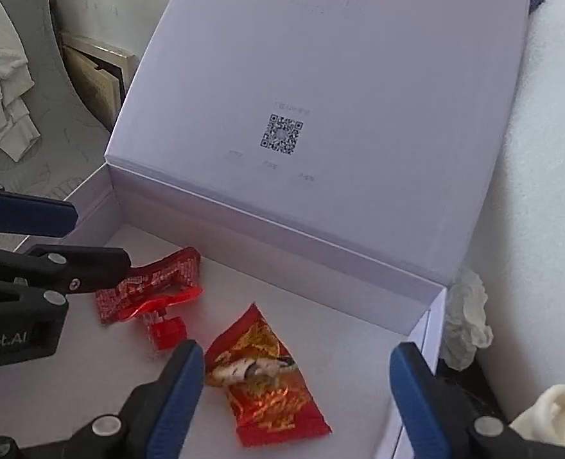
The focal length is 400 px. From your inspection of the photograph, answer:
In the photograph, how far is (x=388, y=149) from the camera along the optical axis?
195 millimetres

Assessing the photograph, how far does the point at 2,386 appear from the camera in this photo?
7.19 inches

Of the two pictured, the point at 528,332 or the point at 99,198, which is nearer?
the point at 528,332

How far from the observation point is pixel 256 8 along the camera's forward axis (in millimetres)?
215

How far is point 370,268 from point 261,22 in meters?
0.16

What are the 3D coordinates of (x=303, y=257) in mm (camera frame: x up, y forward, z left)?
(-16, 220, -12)

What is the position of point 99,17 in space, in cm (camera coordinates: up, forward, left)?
(47.2, 71.8, 40.7)

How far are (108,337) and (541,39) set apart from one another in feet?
1.01

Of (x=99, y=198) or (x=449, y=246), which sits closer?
(x=449, y=246)

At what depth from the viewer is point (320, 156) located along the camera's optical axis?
203mm

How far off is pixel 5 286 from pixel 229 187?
14.2 cm

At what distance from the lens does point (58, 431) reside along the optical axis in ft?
0.57

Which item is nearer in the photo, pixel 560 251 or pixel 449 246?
pixel 560 251

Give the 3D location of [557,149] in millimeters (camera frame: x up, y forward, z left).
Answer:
(41, 157, -134)

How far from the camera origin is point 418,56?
7.51 inches

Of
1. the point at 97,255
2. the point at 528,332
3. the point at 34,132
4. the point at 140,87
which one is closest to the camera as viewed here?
the point at 97,255

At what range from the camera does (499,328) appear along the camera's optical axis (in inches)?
7.60

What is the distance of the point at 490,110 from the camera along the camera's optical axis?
0.594ft

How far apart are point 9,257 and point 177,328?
12.0cm

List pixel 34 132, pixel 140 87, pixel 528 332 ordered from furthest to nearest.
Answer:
pixel 34 132
pixel 140 87
pixel 528 332

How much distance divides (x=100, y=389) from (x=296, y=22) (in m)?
0.24

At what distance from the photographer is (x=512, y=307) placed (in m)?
0.18

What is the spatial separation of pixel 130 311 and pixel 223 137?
0.380ft
